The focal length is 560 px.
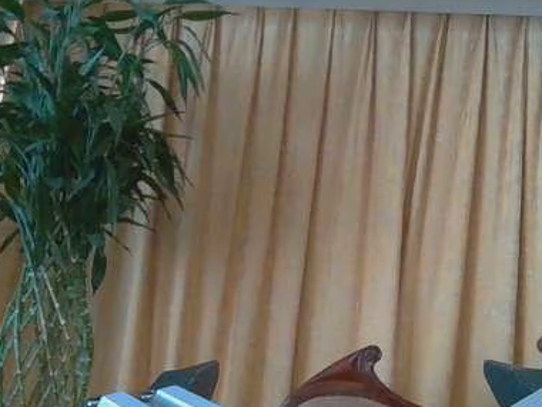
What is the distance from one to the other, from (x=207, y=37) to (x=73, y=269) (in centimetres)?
131.5

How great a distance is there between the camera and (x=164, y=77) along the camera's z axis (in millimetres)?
2625

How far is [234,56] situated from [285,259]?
0.957 m

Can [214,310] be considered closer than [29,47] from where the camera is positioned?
No

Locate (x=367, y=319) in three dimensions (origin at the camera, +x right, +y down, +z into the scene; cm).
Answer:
(39.9, 47.8, 227.2)

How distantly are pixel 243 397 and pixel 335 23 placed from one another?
1.688 metres

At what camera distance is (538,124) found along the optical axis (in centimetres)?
230.6

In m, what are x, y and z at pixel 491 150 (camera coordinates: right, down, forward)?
(0.939, -0.226, 2.331)

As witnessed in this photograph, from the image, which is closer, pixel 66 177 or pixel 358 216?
pixel 66 177

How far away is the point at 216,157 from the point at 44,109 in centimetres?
86.4

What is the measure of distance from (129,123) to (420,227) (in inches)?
48.11

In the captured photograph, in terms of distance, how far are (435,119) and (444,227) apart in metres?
0.480

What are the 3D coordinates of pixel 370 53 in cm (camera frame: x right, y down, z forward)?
(44.5, -66.6, 252.0)

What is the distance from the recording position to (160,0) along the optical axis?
260.0 centimetres

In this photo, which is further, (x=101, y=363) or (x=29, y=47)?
(x=101, y=363)

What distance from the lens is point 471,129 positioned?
92.95 inches

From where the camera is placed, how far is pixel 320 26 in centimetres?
258.3

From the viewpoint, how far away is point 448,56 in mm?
2456

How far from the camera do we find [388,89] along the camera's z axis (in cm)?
246.2

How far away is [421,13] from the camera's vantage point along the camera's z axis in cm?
251.1

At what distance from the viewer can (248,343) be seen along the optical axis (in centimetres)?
234.4
